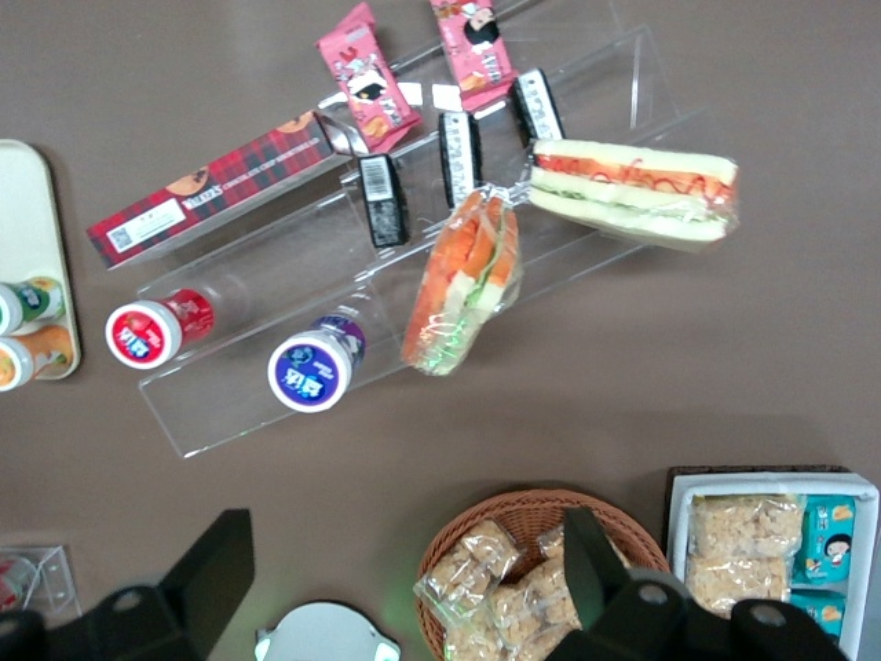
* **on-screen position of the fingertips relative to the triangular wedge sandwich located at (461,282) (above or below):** Below.
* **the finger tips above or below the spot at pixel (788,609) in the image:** Above.
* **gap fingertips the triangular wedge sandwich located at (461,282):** 0.193 metres.
